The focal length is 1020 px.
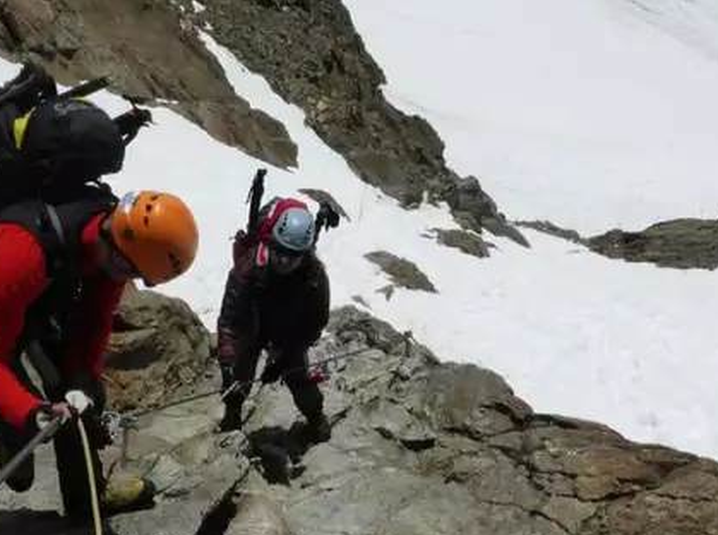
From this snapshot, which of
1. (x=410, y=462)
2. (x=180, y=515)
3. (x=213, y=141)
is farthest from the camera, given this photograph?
(x=213, y=141)

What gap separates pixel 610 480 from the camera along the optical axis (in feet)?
19.4

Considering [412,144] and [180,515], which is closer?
[180,515]

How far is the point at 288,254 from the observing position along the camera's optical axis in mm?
6165

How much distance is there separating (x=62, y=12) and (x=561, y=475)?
12588mm

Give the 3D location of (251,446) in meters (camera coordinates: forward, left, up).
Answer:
(6.36, 0.66, -1.10)

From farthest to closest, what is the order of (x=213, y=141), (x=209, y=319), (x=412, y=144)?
(x=412, y=144), (x=213, y=141), (x=209, y=319)

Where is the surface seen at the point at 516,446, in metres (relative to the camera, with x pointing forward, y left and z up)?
(6.50, -1.00, -1.13)

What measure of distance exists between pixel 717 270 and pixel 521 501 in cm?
1372

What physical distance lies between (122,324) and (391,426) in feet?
6.48

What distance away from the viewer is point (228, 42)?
764 inches

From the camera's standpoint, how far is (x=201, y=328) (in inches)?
313

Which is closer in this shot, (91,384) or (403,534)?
(91,384)

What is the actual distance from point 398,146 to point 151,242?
1740 centimetres

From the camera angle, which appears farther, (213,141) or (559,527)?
(213,141)

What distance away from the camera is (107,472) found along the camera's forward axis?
546 centimetres

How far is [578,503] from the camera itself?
5793 mm

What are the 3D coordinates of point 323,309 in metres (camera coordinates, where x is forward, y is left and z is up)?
(6.70, 0.23, -0.27)

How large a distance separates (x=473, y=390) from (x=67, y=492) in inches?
130

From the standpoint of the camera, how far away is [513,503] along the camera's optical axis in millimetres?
5893

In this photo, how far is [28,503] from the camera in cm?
502

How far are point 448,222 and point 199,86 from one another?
4833mm

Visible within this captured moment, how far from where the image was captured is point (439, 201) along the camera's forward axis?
18791 mm
